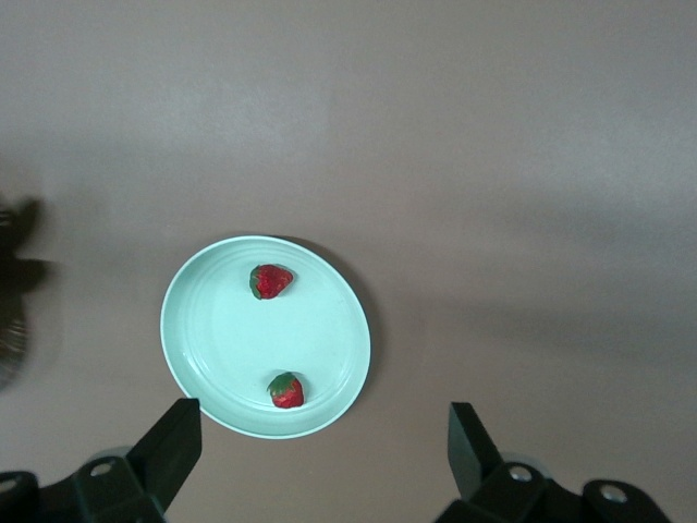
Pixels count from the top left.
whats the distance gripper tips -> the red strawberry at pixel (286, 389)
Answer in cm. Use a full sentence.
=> The red strawberry at pixel (286, 389) is located 24.0 cm from the end effector's fingertips.
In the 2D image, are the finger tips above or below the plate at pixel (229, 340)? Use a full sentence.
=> In the 2D image, the finger tips are below the plate at pixel (229, 340).
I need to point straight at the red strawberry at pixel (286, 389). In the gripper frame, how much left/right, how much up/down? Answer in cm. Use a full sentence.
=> The alignment correction needed for the red strawberry at pixel (286, 389) in the gripper frame is 5.1 cm to the left and 7.3 cm down.
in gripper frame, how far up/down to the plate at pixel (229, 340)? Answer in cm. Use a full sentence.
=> For the arm to point straight at the plate at pixel (229, 340), its up/down shift in the gripper's frame is 3.3 cm down.
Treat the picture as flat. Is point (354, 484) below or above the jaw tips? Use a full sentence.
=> Point (354, 484) appears below the jaw tips in the picture.
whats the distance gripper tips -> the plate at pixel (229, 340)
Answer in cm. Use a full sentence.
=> The plate at pixel (229, 340) is located 27.4 cm from the end effector's fingertips.
